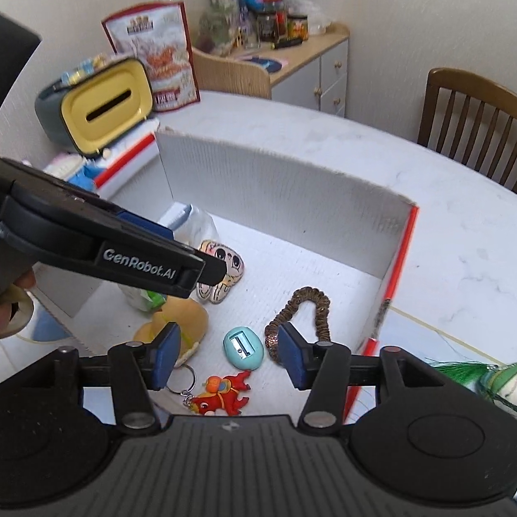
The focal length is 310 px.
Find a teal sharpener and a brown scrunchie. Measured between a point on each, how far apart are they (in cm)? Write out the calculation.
Teal sharpener: at (244, 347), depth ≈ 24.9 cm
Brown scrunchie: at (298, 310), depth ≈ 28.2 cm
Difference in the image plane ≈ 5.7 cm
Depth difference = 28.2 - 24.9 = 3.3 cm
Total distance = √(difference in the image plane² + depth difference²) = √(5.7² + 3.3²) = 6.6 cm
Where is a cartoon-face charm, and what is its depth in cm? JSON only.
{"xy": [235, 270], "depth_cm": 29.4}
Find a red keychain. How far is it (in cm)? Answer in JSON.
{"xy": [222, 395], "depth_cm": 23.1}
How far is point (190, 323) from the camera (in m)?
0.246
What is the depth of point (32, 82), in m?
0.449
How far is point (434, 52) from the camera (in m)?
0.664
